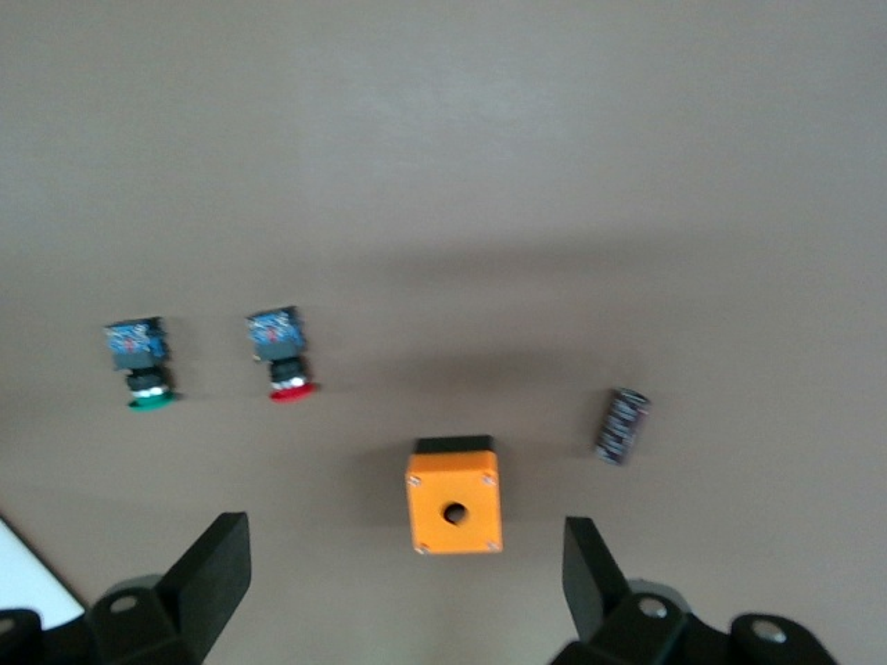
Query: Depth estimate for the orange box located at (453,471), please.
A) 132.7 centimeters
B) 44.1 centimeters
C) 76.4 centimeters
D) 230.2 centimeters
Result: B
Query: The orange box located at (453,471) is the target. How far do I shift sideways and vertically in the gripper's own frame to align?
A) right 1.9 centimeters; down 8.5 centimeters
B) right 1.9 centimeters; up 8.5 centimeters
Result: A
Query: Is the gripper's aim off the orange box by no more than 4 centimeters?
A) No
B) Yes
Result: A
